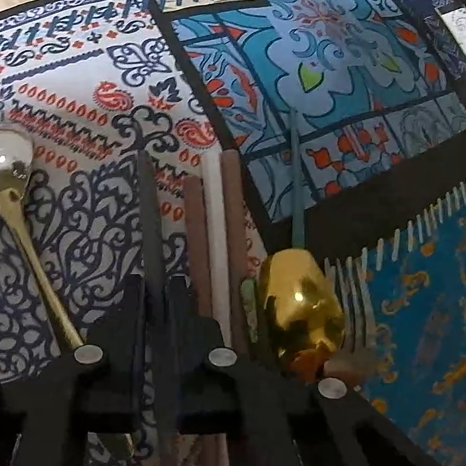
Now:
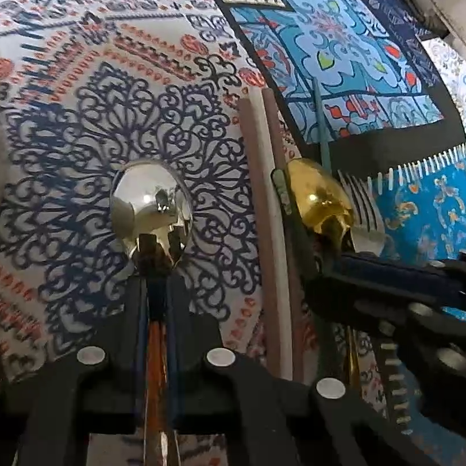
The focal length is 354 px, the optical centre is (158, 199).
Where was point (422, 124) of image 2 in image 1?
[446, 140]
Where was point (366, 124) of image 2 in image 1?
[366, 169]
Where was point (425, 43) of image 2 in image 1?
[447, 16]
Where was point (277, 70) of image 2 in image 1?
[235, 110]
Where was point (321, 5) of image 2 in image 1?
out of view
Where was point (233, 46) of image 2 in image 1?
[170, 85]
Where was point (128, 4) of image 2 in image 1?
[32, 51]
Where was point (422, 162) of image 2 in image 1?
[444, 199]
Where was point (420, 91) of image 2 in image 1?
[445, 87]
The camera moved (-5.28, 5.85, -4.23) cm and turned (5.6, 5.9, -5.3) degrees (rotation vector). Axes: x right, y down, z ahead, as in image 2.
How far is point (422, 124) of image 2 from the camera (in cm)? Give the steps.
In image 1: (446, 140)
Lens distortion: too large to triangulate
Estimated depth ≈ 22.8 cm
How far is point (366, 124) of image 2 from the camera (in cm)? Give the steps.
In image 1: (366, 169)
Lens distortion: too large to triangulate
Estimated depth ≈ 20.4 cm
